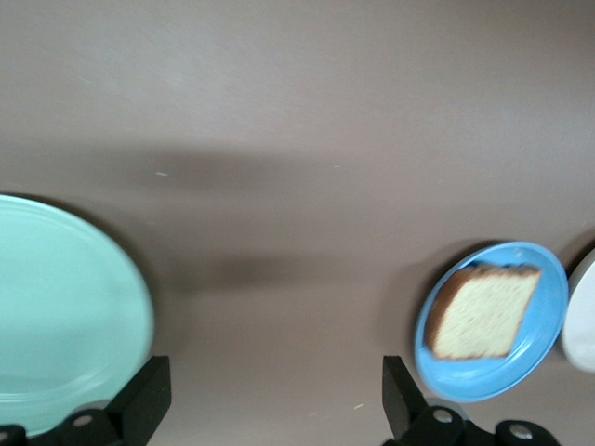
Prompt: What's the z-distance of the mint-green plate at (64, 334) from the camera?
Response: about 28.9 cm

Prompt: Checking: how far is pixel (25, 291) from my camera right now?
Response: about 27.3 cm

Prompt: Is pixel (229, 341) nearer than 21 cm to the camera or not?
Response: no

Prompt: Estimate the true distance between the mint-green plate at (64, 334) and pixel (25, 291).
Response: about 4.6 cm

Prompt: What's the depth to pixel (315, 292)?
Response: about 35.0 cm

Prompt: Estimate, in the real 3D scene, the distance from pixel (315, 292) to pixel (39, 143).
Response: about 25.4 cm

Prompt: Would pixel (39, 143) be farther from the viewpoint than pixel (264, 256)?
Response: no

